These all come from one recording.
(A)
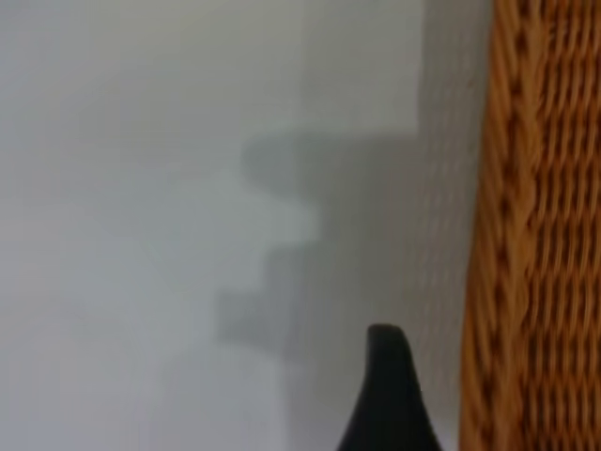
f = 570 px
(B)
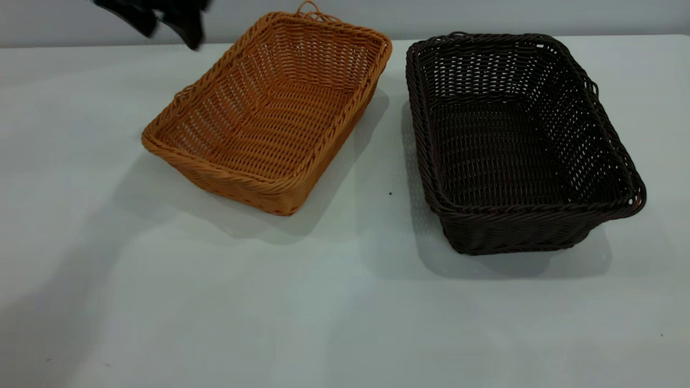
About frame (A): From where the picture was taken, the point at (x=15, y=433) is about 299 mm away.
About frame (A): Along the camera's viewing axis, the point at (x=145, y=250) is 288 mm out.
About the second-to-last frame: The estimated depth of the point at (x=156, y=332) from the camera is 289 mm.
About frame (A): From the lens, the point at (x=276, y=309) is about 288 mm away.
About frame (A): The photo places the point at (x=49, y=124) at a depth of 290 mm.
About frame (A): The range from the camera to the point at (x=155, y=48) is 283 mm.
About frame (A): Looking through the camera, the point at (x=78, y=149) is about 289 mm away.
